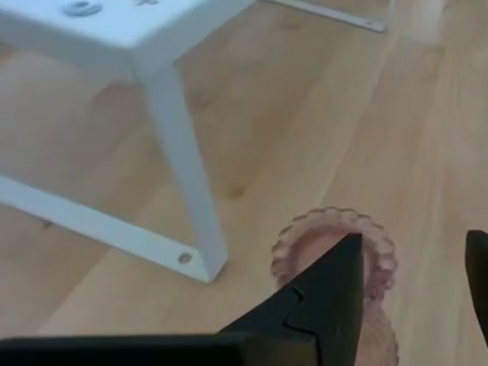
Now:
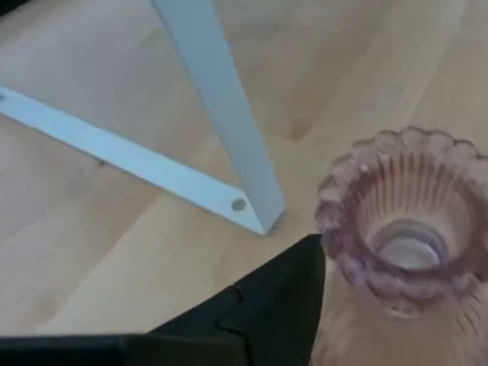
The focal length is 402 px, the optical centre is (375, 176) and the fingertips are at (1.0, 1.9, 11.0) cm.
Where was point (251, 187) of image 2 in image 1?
[201, 242]
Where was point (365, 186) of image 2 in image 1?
[301, 246]
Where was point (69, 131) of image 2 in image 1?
[16, 196]
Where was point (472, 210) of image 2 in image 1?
[369, 258]
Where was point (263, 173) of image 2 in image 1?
[211, 230]
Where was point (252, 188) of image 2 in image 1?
[202, 243]
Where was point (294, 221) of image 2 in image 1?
[236, 271]
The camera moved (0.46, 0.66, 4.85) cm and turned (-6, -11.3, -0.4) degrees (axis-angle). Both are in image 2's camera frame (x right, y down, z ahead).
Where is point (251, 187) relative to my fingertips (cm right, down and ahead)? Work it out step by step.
Match in image 1: (201, 242)
Lens distortion: small
With the camera's turn undone = (201, 242) rotated by (6, 11.3, 0.4) degrees = (290, 196)
Shift in x = 290 - 251 = 39 px
Pixels from centre = 290 - 375 = -85 px
Depth = (focal length * move right - pixels from centre * move ahead) / shift = (402 * 0.46 - (-85) * 4.85) / 39 = (184.92 - (-412.25)) / 39 = 597.17 / 39 = 15.3 cm
Right of the camera = (x - centre x) * depth / focal length = (251 - 375) * 15.3 / 402 = -4.7 cm
Down from the camera = (y - centre y) * depth / focal length = (187 - 176) * 15.3 / 402 = 0.4 cm
From the fingertips = (right, down, depth) - fingertips = (-4.7, 0.4, 15.3) - (1.0, 1.9, 11.0) = (-5.7, -1.5, 4.3) cm
If I closed now, would that point be between the fingertips? no
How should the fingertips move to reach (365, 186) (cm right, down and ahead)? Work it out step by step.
Match in image 1: (301, 246)
Lens distortion: small
With the camera's turn undone = (301, 246) rotated by (6, 11.3, 0.4) degrees = (381, 202)
Shift in x = 381 - 365 = 16 px
Pixels from centre = 381 - 375 = 6 px
Depth = (focal length * move right - pixels from centre * move ahead) / shift = (402 * 0.46 - 6 * 4.85) / 16 = (184.92 - 29.1) / 16 = 155.82 / 16 = 9.7 cm
Right of the camera = (x - centre x) * depth / focal length = (365 - 375) * 9.7 / 402 = -0.2 cm
Down from the camera = (y - centre y) * depth / focal length = (186 - 176) * 9.7 / 402 = 0.2 cm
From the fingertips = (right, down, depth) - fingertips = (-0.2, 0.2, 9.7) - (1.0, 1.9, 11.0) = (-1.2, -1.7, -1.3) cm
If I closed now, would that point be between the fingertips? no
